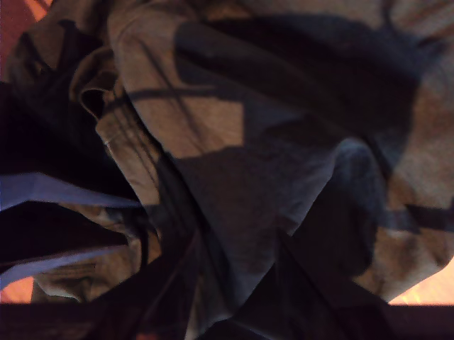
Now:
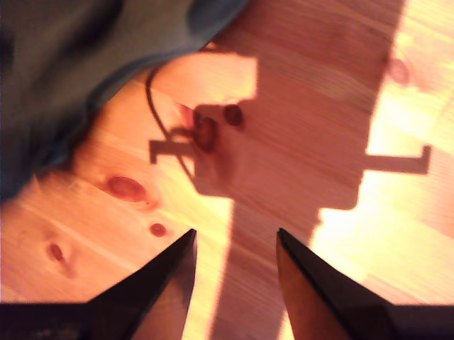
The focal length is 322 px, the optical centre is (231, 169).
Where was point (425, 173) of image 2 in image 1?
out of view
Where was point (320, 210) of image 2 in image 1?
out of view
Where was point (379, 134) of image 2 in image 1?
out of view
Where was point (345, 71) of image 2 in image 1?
out of view
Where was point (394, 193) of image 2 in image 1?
out of view
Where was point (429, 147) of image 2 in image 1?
out of view
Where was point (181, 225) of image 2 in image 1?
out of view
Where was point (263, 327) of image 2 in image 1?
out of view
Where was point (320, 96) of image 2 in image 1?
out of view
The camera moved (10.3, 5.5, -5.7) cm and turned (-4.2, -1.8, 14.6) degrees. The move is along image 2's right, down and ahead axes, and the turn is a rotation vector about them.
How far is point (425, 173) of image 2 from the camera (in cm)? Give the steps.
Same point in image 1: out of view, so can't triangulate
Estimated depth ~ 20.4 cm
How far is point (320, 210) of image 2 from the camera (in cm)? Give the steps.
Same point in image 1: out of view, so can't triangulate
Estimated depth ~ 22.4 cm
